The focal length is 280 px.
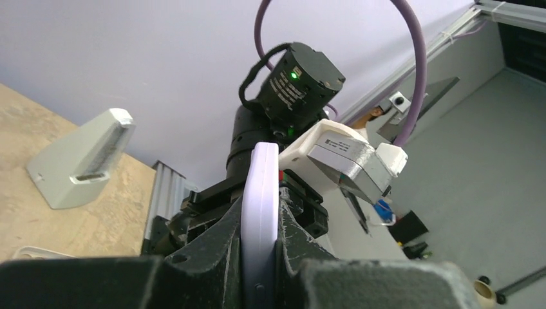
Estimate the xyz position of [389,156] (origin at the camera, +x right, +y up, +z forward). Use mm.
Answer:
(78, 1, 193)

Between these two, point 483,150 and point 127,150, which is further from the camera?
point 483,150

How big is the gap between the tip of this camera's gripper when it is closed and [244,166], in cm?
7.7

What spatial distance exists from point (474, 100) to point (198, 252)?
3.51 meters

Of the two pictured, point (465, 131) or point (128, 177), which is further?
point (465, 131)

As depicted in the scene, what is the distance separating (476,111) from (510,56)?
0.57m

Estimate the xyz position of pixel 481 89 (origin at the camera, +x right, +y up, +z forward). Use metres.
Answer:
(2.139, 0.708, 2.859)

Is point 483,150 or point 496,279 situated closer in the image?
point 496,279

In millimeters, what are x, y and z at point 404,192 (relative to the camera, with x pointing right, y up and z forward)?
(1317, -371, 2850)

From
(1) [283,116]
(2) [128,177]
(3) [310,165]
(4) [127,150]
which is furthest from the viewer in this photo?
(4) [127,150]

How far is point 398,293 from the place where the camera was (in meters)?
0.03

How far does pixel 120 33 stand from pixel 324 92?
57.2 centimetres

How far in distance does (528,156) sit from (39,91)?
3.18m

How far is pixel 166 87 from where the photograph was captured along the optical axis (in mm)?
678

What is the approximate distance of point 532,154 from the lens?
231.8 cm

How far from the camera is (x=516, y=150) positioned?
240.1 cm

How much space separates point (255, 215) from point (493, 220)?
2.87 m

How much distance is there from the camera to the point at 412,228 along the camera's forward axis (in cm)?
251.2

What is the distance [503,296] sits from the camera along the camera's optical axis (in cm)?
200.8

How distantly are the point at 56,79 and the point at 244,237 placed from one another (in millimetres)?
735

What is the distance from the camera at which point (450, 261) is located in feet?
7.58

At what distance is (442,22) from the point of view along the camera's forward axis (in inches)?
28.50

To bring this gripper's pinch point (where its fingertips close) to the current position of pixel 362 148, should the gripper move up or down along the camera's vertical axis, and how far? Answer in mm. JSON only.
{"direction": "up", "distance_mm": 29}

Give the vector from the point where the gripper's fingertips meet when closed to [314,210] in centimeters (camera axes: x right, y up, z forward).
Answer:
(3.6, -1.5, 5.7)

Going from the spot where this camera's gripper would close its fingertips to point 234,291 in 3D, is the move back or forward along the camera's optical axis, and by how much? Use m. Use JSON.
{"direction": "back", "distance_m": 0.063}

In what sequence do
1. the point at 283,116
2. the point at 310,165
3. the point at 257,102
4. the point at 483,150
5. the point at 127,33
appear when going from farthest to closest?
the point at 483,150
the point at 127,33
the point at 257,102
the point at 283,116
the point at 310,165

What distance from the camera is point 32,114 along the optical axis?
0.57m
